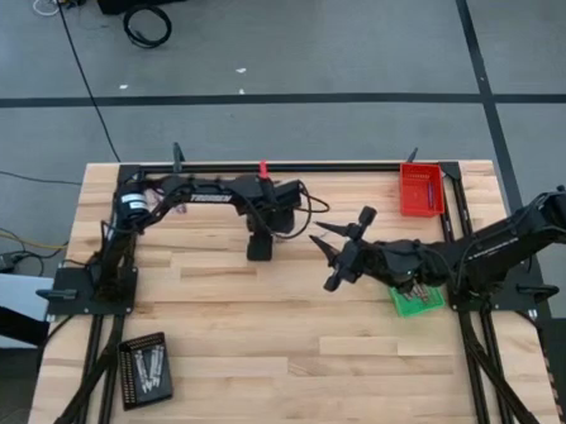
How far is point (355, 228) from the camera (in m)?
0.772
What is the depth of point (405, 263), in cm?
67.1
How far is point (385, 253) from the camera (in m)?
0.764
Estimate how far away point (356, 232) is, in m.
0.769
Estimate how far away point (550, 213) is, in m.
0.717
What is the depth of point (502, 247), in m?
0.708
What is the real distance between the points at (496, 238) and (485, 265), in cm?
21.7
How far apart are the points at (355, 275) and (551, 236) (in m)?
0.337
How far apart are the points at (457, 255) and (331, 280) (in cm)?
23.5
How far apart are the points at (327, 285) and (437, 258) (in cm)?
21.0
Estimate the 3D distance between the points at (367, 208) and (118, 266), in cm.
55.5
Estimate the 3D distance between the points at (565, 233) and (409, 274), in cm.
26.4
